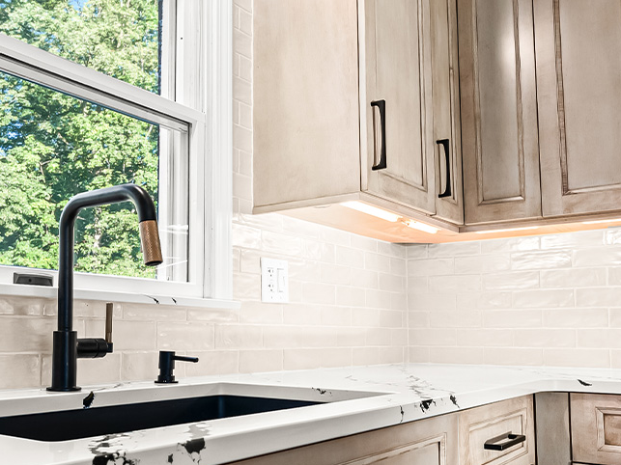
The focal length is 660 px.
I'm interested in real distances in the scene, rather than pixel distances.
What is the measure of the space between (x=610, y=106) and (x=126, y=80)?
4.96ft

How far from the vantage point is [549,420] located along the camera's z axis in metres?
1.81

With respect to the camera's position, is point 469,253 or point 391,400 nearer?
point 391,400

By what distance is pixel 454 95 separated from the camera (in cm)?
241

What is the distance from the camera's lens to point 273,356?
6.35 ft

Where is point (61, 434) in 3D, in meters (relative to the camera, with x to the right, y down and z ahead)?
(-0.46, 0.37, 1.16)

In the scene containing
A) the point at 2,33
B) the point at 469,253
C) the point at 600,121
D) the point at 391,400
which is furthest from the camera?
the point at 469,253

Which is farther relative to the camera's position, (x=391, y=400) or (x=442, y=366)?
(x=442, y=366)

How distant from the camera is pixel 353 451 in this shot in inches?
39.0

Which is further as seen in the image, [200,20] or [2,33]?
[200,20]

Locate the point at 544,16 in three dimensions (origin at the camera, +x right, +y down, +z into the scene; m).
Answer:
(0.78, -0.72, 2.36)

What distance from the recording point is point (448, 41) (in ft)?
7.90

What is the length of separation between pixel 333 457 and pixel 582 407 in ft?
3.60

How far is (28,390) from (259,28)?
130 cm

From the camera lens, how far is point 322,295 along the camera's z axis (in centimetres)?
219

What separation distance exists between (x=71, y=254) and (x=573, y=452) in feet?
4.54

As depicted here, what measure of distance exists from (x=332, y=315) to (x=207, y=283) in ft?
1.99

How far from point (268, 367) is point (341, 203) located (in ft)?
1.71

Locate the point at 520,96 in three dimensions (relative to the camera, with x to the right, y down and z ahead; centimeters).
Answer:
(71, -46, 237)

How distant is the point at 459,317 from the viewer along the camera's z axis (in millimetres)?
2672

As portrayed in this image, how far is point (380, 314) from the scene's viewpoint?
8.37ft

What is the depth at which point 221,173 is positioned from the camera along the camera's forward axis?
1.86m

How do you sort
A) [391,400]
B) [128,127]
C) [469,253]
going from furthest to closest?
[469,253] > [128,127] > [391,400]
